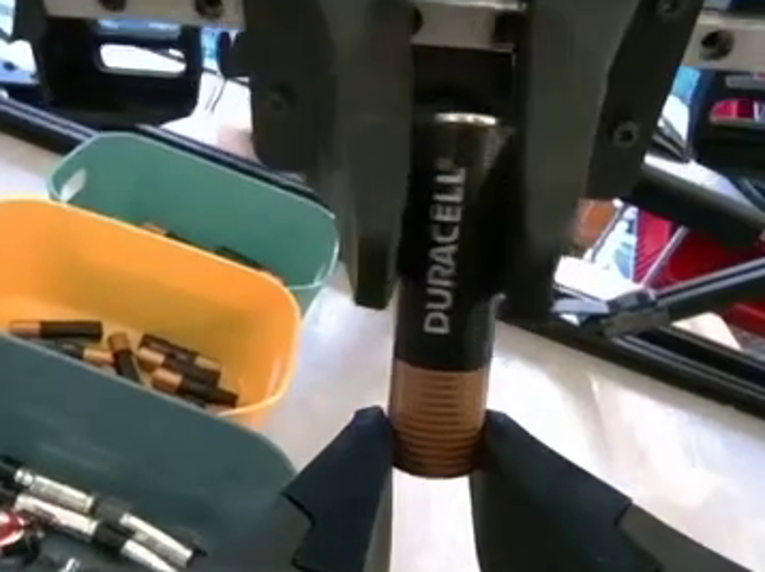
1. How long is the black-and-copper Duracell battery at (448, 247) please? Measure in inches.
1.9 inches
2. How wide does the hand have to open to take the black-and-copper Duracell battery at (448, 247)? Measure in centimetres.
1.3 centimetres
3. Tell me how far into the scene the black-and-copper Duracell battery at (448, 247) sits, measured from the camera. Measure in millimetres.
90 millimetres
